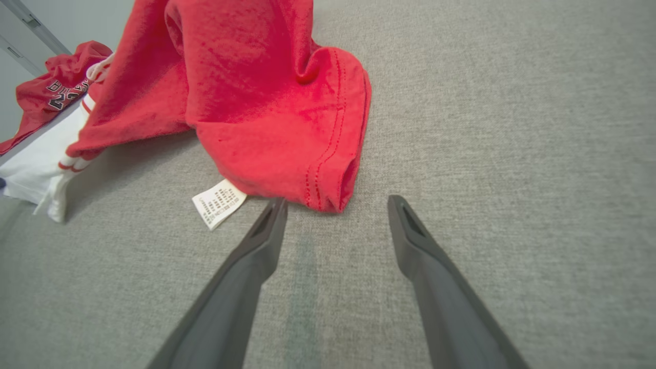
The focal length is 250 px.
Please determine whether the point at 73,304 is closer to the camera than the point at 423,208. True or false?
Answer: False
How much more distant from the viewpoint is the point at 61,15 than the point at 60,255? Round it.
Answer: Approx. 54 centimetres
Guess how far the point at 441,57 is from the lens. Round it.
Answer: Approx. 16 centimetres
Which one is deeper in the image, the point at 563,235 or the point at 304,205?
Answer: The point at 304,205
Find the distance between the point at 60,255 and the point at 441,57. Round it.
Answer: Approx. 30 centimetres
